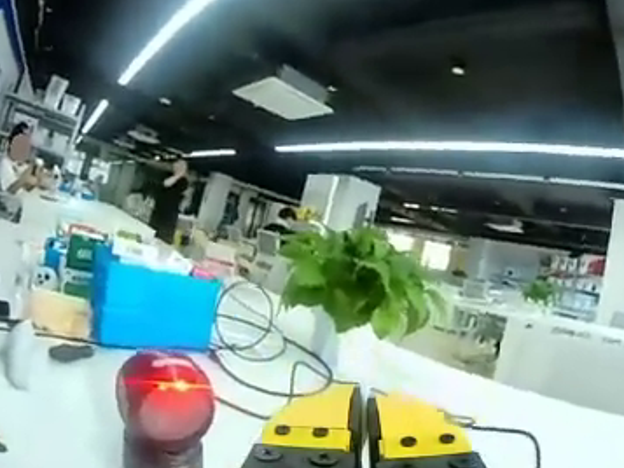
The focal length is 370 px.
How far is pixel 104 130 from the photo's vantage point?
5983 millimetres

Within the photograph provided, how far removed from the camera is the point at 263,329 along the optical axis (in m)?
0.926

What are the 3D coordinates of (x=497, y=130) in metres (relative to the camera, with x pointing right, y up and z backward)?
(1.936, 1.108, -3.469)

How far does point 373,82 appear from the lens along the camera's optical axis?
11.247ft

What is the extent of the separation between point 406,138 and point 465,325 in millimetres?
2354

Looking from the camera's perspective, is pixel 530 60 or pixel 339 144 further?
pixel 339 144

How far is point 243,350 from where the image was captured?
2.426 ft

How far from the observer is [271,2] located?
2.620 m

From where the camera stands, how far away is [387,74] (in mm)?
3186

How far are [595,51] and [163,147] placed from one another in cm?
617.3

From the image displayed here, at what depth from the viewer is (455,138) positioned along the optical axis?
152.01 inches

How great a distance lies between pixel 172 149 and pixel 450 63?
473.9 centimetres

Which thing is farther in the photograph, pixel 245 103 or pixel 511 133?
pixel 245 103

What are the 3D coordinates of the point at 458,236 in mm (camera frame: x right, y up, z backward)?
(1991, -48, -4785)

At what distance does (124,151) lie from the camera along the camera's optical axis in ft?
20.106

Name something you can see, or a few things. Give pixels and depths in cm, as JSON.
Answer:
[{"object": "scanner", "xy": [166, 416], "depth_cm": 27.2}, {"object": "blue box", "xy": [154, 308], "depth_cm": 58.4}]

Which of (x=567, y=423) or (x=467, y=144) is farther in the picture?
(x=467, y=144)

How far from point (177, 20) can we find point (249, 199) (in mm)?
3081
